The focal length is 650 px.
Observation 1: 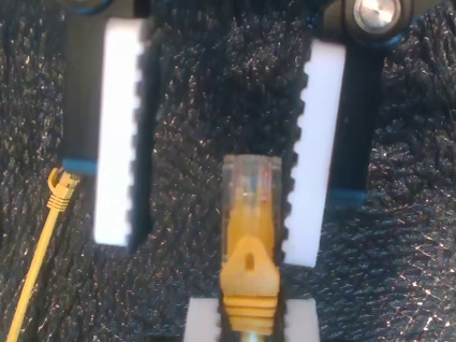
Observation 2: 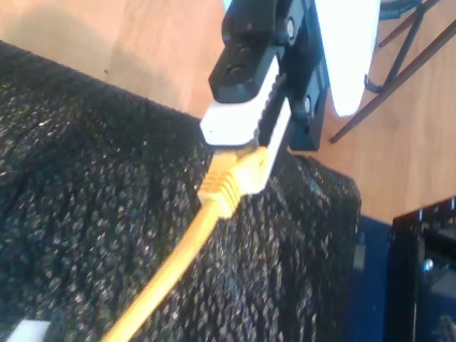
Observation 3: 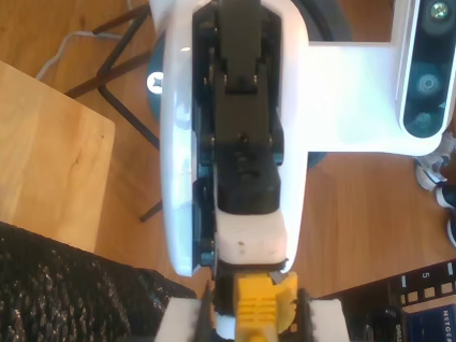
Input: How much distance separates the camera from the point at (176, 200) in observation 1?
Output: Roughly 41.0 cm.
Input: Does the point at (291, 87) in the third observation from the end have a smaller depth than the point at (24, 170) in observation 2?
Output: Yes.
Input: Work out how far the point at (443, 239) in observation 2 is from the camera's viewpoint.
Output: Roughly 70.2 cm.
